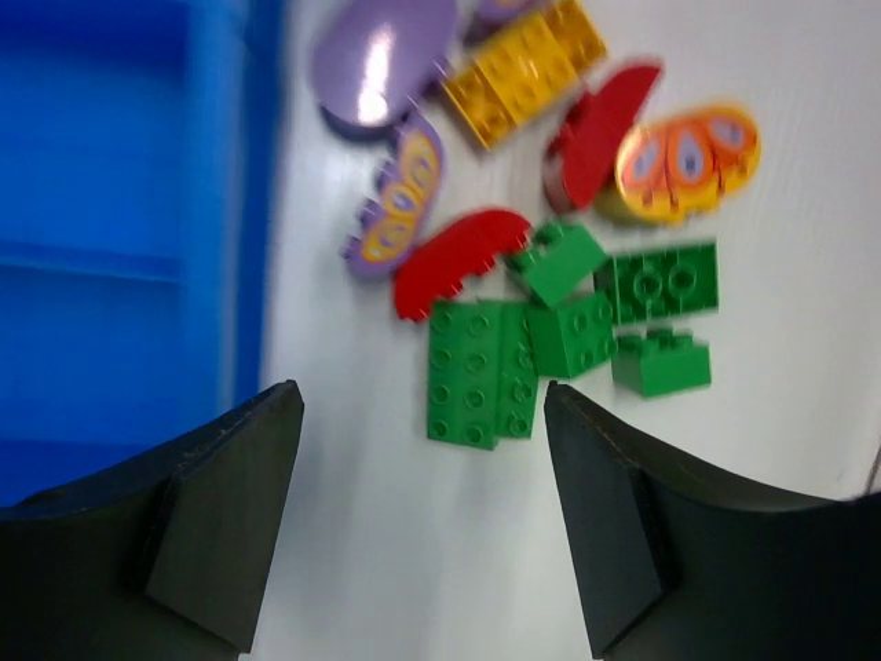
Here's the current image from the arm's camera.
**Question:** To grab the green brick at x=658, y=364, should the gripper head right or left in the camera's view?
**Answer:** right

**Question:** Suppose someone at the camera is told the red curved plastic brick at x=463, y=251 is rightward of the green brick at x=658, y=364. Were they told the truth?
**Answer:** no

